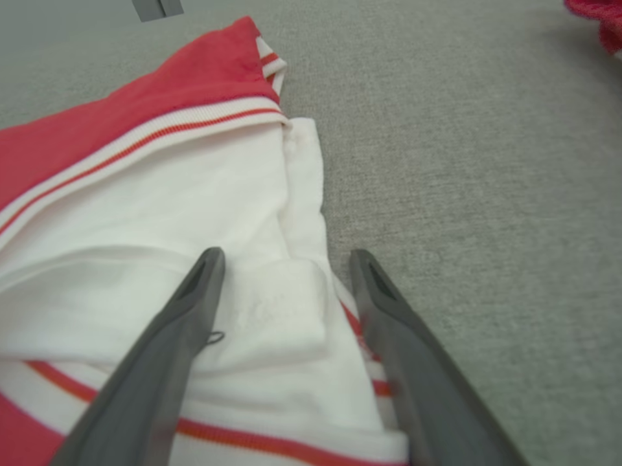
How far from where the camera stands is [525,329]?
3.48 inches

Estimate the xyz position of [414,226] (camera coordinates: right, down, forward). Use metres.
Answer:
(0.033, -0.002, 0.107)

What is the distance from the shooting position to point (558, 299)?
0.303 feet

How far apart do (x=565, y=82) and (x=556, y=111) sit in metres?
0.022

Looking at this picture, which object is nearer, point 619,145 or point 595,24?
point 619,145

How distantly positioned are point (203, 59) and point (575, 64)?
16.3 cm

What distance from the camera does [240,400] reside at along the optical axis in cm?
8.0

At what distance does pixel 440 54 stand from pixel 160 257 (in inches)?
6.27

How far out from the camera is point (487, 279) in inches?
3.79

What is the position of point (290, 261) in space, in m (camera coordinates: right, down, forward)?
(-0.006, 0.009, 0.095)

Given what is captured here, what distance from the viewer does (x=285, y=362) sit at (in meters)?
0.082

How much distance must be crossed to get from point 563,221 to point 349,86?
0.330 ft

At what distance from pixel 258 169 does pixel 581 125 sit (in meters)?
0.121

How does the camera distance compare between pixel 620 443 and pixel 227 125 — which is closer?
pixel 620 443

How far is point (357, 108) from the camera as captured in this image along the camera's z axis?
0.143 metres

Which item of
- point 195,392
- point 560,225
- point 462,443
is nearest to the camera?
point 462,443

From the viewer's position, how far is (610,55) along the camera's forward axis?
15.1 cm

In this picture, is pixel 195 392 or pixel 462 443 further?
pixel 195 392

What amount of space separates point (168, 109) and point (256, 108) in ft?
0.107

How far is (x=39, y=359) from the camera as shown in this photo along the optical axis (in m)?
0.087

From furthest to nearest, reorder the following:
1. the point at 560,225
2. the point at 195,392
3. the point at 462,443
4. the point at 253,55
1. the point at 253,55
2. the point at 560,225
3. the point at 195,392
4. the point at 462,443

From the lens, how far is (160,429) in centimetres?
6.0

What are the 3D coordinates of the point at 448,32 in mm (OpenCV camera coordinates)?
(72, -106, 173)
